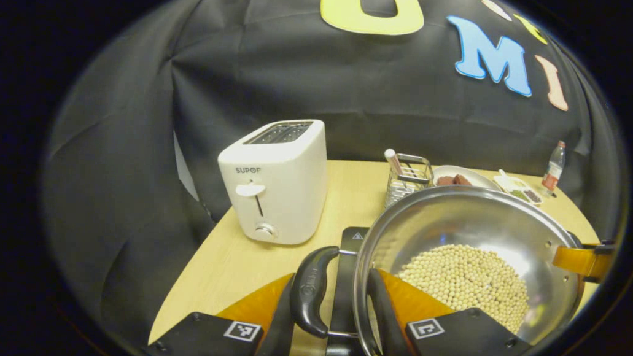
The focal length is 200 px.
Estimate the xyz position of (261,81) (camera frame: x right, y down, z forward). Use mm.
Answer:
(-162, -318, 493)

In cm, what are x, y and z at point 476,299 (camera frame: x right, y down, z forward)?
(17.6, 14.9, 11.8)

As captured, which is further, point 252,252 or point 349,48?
point 349,48

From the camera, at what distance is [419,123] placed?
510mm

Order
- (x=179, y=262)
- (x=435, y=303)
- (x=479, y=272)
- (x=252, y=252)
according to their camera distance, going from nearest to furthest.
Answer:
(x=435, y=303) → (x=479, y=272) → (x=252, y=252) → (x=179, y=262)

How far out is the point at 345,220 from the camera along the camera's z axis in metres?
0.362

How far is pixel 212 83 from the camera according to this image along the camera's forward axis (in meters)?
0.488

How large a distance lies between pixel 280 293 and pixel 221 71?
646 mm

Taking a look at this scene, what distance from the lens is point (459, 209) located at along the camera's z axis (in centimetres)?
20.5

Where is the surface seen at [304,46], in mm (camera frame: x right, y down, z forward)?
(-41, -418, 429)

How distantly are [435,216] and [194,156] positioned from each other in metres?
0.747

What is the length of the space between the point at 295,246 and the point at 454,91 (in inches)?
25.13

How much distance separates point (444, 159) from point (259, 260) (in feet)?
2.034

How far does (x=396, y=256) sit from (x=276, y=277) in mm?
171

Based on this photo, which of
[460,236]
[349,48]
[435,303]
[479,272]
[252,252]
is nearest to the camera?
[435,303]

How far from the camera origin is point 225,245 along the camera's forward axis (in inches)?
11.99

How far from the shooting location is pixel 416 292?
0.295 ft

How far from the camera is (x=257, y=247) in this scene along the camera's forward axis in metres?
0.303

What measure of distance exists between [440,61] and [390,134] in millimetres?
330

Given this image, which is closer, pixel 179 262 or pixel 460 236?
pixel 460 236

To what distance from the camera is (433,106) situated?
47.4 cm

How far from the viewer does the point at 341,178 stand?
0.511m

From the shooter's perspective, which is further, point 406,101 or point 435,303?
point 406,101
